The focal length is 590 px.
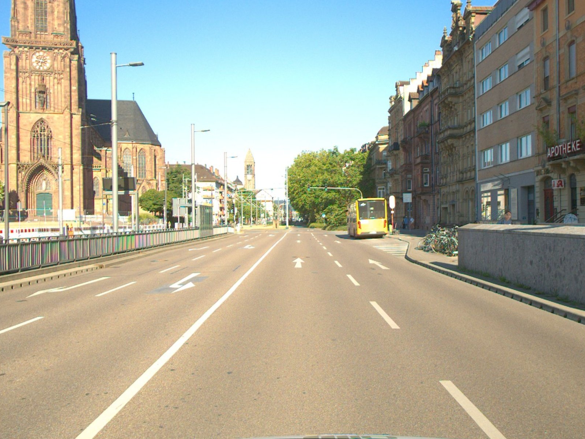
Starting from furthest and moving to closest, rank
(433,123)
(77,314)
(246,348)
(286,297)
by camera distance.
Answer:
(433,123) → (286,297) → (77,314) → (246,348)

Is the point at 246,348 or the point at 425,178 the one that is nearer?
the point at 246,348

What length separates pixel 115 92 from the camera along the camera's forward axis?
27.4 metres

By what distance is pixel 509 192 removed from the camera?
44789 millimetres

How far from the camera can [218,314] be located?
32.8ft

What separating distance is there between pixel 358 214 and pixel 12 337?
41146mm

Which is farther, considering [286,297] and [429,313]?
[286,297]

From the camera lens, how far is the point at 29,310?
11793 millimetres

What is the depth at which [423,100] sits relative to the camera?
7237 centimetres

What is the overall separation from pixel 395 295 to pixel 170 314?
16.4ft

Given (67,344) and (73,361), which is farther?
(67,344)

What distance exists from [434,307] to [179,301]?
16.7 feet

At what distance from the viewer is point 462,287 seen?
14.4 meters

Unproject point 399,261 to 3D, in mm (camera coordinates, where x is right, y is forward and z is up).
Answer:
(4265, 23440, -1611)

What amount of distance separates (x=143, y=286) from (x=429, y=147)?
59.6 meters

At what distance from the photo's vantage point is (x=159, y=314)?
10.4 m

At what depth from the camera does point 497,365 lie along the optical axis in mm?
6442

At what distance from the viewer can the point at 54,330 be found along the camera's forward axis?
919 cm

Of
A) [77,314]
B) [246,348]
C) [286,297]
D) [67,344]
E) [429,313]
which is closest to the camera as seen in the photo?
[246,348]

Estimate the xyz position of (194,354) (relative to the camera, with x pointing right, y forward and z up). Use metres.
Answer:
(-1.15, 7.05, -1.52)

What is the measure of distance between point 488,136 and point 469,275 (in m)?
36.0

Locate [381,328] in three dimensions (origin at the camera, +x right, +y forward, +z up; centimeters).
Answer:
(133, 882, -156)

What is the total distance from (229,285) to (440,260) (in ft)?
34.0
